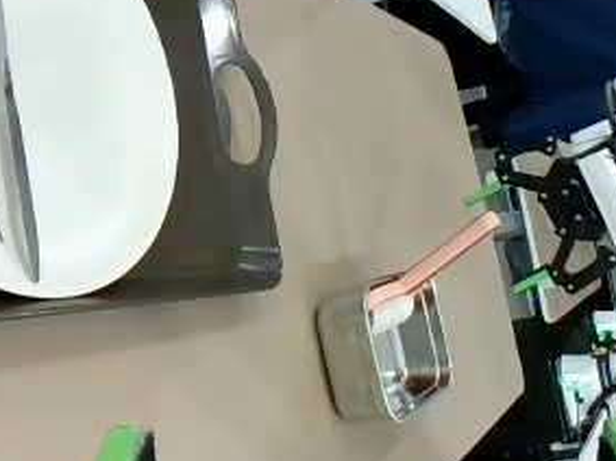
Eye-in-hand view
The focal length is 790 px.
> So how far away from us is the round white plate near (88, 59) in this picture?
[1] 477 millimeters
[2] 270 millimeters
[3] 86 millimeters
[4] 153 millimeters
[1] 477 millimeters
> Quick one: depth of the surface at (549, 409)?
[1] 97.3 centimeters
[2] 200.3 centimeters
[2] 200.3 centimeters
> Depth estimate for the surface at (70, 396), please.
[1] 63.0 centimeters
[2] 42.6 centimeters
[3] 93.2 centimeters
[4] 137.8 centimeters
[2] 42.6 centimeters
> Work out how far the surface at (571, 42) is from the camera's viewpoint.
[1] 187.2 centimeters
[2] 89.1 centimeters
[1] 187.2 centimeters
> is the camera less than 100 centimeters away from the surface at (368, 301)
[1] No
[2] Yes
[2] Yes
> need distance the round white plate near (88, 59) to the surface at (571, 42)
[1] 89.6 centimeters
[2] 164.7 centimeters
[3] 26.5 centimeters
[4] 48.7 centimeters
[2] 164.7 centimeters
